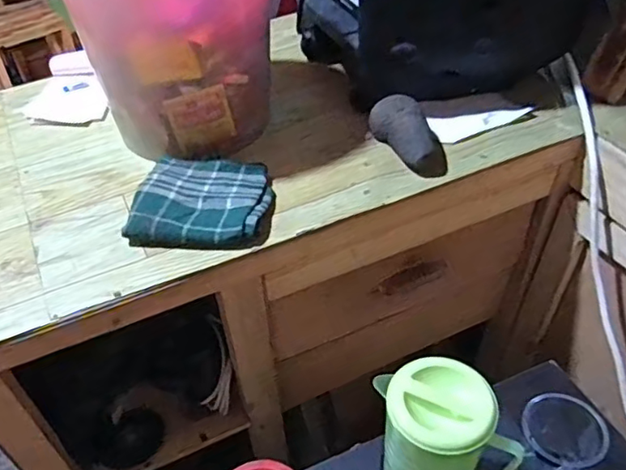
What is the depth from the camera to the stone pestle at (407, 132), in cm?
70.0
